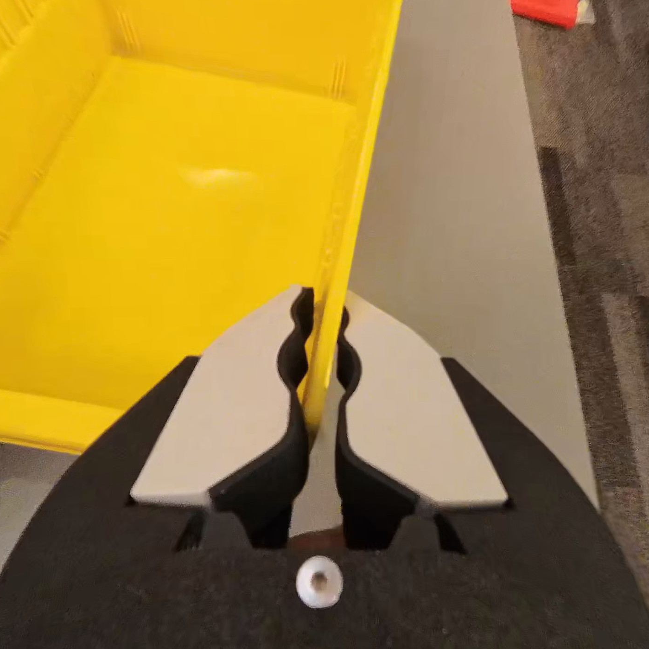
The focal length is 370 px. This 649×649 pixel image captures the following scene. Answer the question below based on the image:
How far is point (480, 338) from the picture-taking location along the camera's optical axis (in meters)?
0.24

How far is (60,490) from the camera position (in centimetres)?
6.4

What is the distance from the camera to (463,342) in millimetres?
236

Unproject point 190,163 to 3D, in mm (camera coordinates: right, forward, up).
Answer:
(-89, 249, 108)

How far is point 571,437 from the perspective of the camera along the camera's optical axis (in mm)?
222

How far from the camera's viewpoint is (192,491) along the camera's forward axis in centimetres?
6.4

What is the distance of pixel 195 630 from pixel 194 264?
0.20 metres

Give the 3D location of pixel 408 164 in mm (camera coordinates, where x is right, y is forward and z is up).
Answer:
(63, 277, 119)

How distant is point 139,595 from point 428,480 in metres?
0.05

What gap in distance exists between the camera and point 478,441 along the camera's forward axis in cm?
7.3

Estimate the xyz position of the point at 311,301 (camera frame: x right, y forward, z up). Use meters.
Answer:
(-0.004, 0.125, 0.008)

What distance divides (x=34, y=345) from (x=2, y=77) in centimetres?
14.4

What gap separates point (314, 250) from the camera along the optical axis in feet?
0.77

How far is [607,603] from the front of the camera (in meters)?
0.05

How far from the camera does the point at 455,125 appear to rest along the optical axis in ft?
0.96
